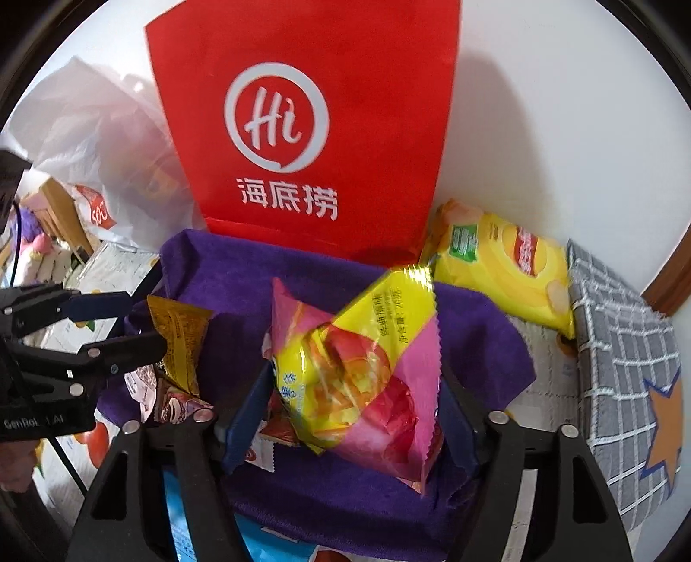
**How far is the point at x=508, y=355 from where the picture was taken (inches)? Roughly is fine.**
7

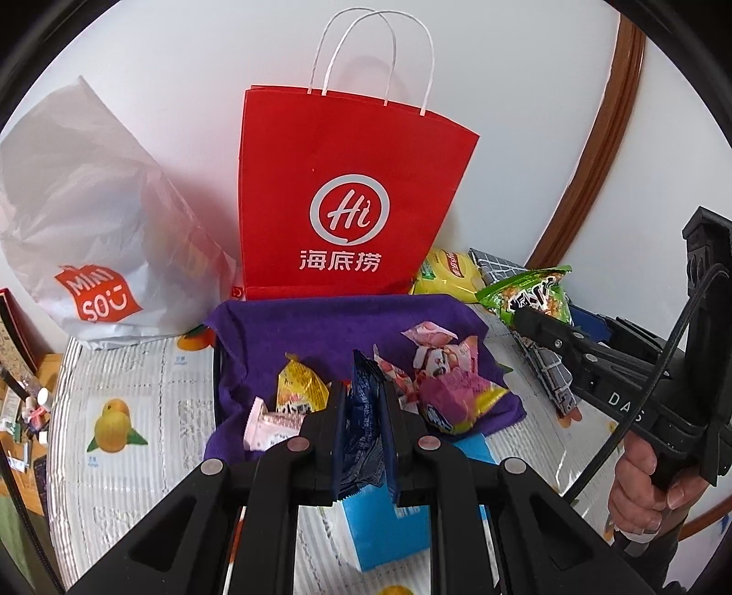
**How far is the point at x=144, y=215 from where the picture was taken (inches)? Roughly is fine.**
7

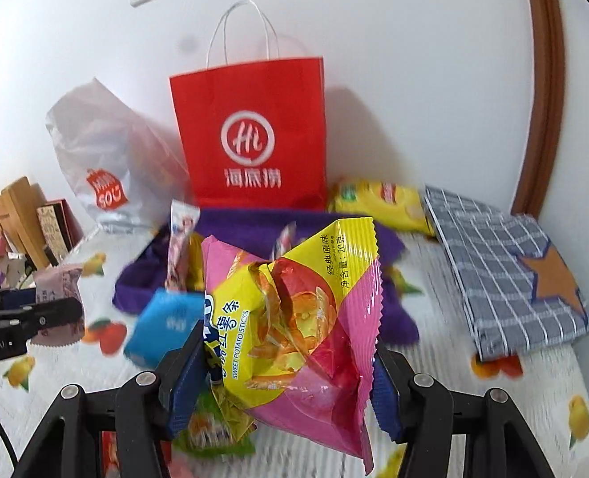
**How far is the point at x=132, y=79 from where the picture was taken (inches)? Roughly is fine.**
17

